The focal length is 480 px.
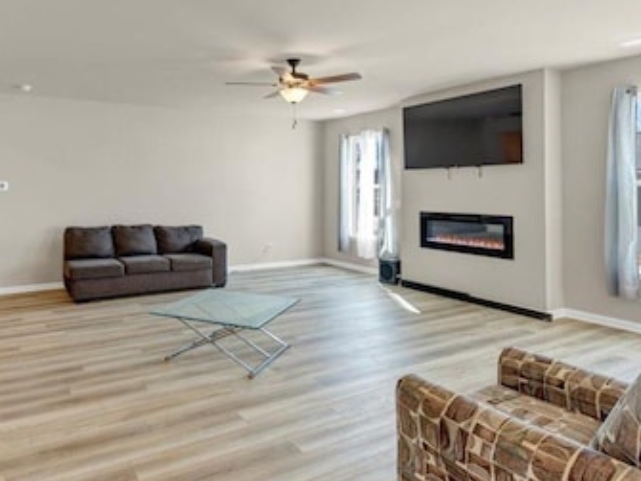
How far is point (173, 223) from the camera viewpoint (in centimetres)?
716

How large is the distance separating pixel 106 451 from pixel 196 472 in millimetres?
523

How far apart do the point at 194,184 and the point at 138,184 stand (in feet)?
2.96

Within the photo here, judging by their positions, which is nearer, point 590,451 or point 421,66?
point 590,451

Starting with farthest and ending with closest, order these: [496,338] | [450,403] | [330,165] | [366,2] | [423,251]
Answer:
[330,165]
[423,251]
[496,338]
[366,2]
[450,403]

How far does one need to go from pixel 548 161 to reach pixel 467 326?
194cm

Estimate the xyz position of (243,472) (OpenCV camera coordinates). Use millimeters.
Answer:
(-400, 1097, 2454)

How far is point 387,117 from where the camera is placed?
743 cm

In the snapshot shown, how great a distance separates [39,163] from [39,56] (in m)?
2.31

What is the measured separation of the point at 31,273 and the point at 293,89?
441cm

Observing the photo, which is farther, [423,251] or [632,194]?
[423,251]

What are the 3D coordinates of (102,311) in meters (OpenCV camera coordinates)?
(-2.44, 0.77, 5.11)

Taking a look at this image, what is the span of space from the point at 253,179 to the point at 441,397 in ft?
21.1

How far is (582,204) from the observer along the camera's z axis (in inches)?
216

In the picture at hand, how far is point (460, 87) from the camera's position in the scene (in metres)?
6.09

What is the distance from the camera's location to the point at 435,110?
6.34 meters

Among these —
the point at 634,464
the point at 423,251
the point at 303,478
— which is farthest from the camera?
the point at 423,251

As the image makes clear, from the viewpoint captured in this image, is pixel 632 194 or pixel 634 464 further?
pixel 632 194

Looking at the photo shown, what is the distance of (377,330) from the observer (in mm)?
4947

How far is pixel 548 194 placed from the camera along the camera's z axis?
18.0ft

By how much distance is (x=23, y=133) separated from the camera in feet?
18.7

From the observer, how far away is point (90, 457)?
8.06 feet

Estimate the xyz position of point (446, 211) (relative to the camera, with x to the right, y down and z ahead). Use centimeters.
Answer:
(156, -43, 657)
